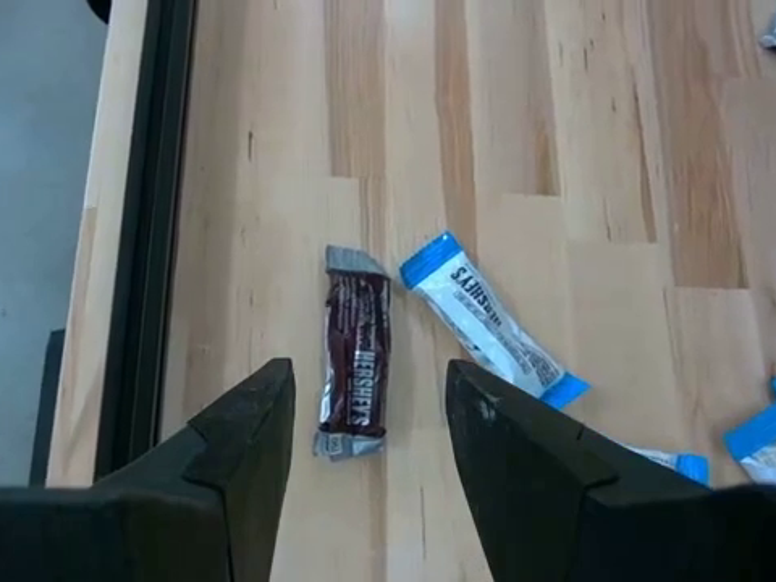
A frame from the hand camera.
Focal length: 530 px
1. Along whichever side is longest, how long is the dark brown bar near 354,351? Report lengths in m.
~0.089 m
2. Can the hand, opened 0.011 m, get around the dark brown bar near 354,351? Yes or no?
No
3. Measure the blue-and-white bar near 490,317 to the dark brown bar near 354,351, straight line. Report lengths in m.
~0.059 m
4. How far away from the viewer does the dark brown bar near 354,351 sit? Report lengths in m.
~0.220 m
